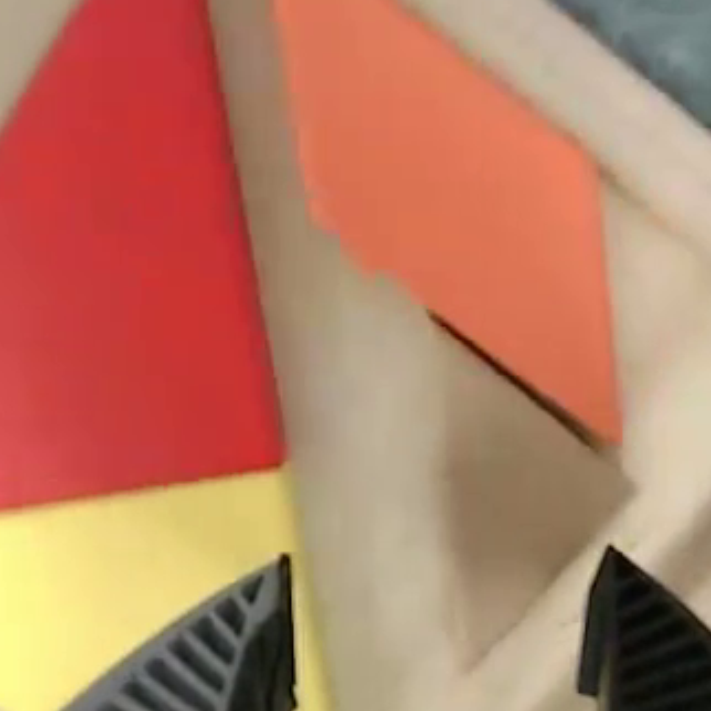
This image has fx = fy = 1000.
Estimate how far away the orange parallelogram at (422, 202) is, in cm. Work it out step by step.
True span ≈ 2.6 cm
Endpoints: (370, 268), (512, 93)
Apparent span = √((512 - 370)² + (268 - 93)²) = 225 px
Distance from the camera = focal length × true span / apparent span = 1000 × 2.6 / 225 = 11.6 cm
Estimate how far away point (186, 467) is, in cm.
12.7
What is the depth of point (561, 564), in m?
0.133
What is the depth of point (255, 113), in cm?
12.0
